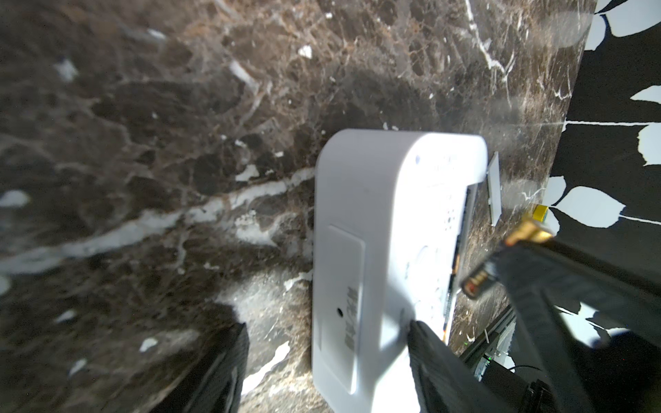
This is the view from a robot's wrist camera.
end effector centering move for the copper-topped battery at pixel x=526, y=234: right: 83 millimetres, up: 33 millimetres
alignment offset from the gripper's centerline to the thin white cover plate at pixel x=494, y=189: right: 199 millimetres, down: 23 millimetres
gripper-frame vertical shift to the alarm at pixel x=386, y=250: up: 40 millimetres
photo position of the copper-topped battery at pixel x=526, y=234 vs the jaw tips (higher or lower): higher
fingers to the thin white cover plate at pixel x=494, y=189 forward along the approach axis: 184 millimetres
